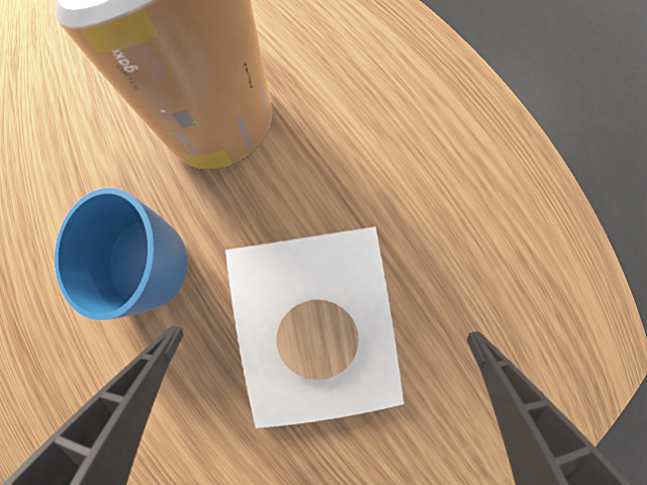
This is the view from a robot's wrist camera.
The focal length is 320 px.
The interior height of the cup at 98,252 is 42 millimeters.
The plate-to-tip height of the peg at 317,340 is 6 millimeters.
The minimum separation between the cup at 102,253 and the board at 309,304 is 24 millimeters.
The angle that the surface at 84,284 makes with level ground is 86 degrees.
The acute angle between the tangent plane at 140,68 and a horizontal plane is 90 degrees.
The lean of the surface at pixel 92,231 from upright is 5 degrees.
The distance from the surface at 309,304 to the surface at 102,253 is 119 millimeters.
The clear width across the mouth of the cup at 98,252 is 54 millimeters.
